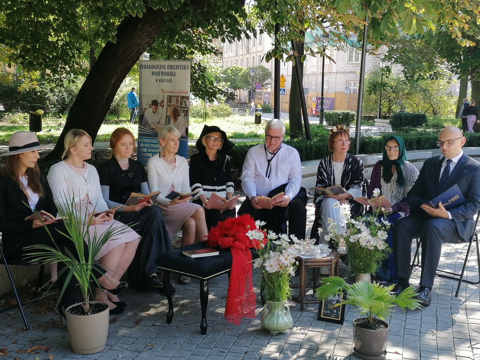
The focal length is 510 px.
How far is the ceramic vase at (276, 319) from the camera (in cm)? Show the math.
Opposite edges: (274, 301), (274, 334)
Actual size ~ 27.3 cm
Size in the image = 334 - 301 = 33 px
Depth = focal length * actual size / size in the image = 510 * 27.3 / 33 = 421.9 cm
